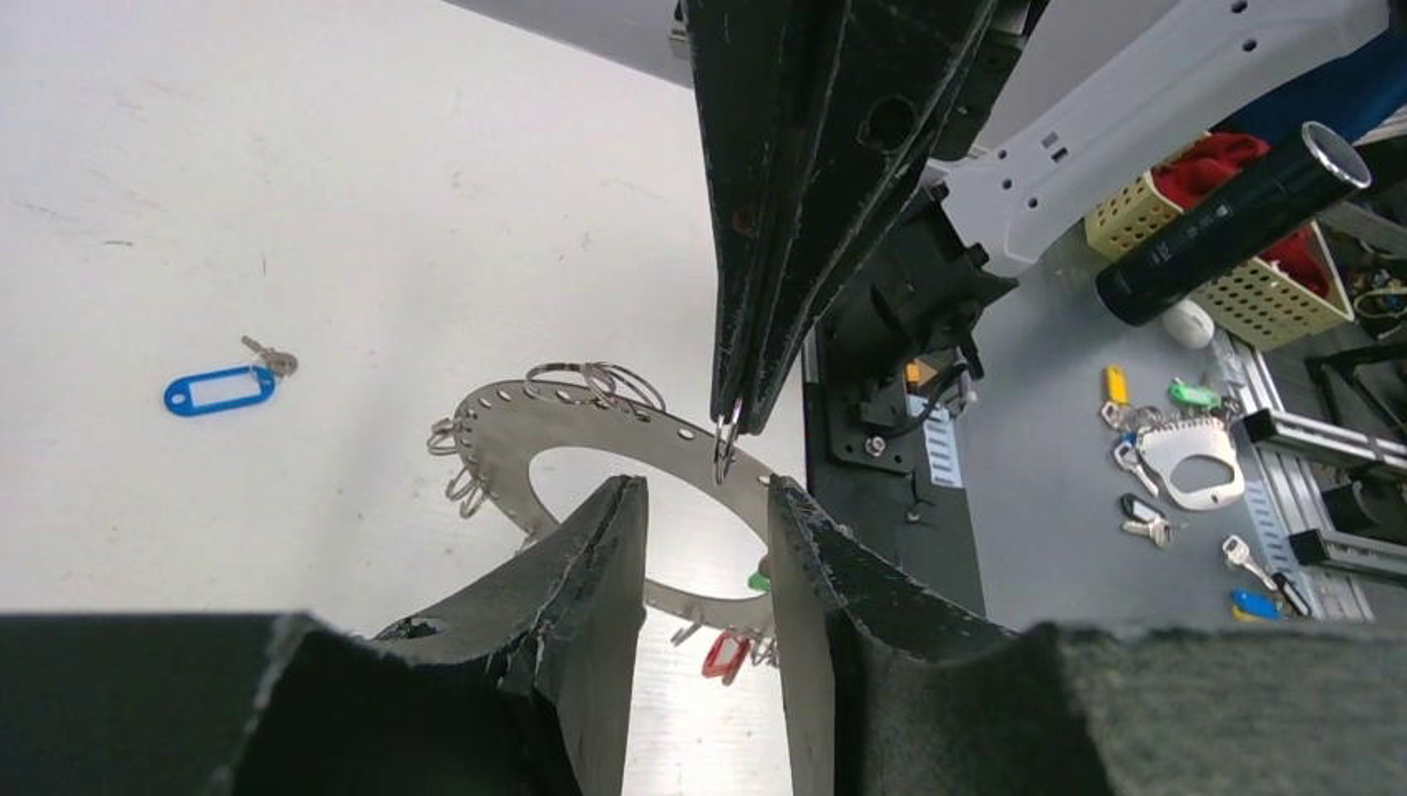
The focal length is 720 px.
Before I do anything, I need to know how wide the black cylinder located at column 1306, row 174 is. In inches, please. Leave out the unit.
2.6

